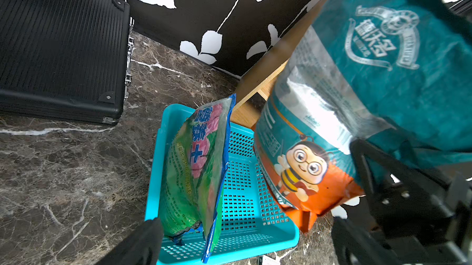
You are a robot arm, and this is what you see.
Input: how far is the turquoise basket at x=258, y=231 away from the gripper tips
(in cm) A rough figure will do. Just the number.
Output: 43
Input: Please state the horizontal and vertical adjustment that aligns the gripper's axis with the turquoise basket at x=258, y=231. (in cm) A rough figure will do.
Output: right: 3; down: 35
